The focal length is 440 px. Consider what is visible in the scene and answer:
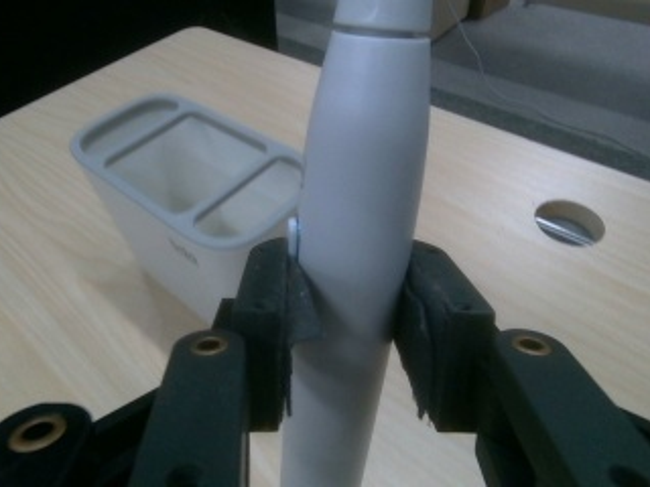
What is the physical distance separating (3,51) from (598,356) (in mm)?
1111

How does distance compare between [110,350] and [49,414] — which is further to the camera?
[110,350]

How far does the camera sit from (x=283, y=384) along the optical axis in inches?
2.99

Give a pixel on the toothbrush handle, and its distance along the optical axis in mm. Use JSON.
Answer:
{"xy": [360, 234], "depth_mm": 82}

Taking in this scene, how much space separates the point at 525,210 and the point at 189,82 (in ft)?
1.269

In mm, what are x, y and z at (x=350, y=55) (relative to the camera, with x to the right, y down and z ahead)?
(4, -31, 74)

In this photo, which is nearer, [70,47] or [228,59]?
[228,59]

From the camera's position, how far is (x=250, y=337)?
0.233 feet

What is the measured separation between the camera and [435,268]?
89mm

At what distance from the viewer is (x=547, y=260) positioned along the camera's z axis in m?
0.329

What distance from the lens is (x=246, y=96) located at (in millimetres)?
486

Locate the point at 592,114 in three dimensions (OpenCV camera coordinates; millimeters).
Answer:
(950, -460, 1616)

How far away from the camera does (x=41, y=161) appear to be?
0.419 m

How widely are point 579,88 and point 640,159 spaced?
0.424 metres

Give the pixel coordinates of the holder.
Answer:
(185,203)

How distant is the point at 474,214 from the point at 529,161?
0.091m

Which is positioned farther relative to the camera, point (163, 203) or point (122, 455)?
point (163, 203)

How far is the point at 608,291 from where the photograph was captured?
1.021 ft

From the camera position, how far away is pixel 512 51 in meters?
1.918
